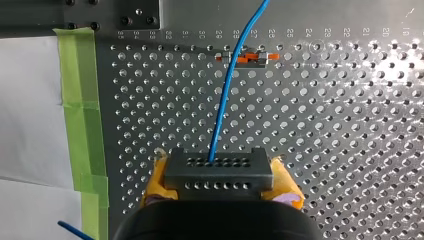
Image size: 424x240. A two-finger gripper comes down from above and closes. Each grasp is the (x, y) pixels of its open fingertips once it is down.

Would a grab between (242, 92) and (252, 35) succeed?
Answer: Yes

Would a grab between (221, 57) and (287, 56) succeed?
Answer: Yes

